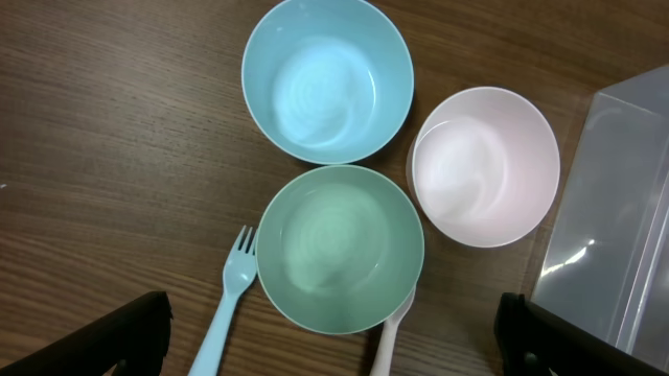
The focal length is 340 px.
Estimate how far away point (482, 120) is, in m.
0.289
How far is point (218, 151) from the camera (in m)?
0.268
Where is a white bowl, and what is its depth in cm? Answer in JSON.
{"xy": [484, 156], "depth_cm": 29.7}
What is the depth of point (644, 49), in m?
0.320
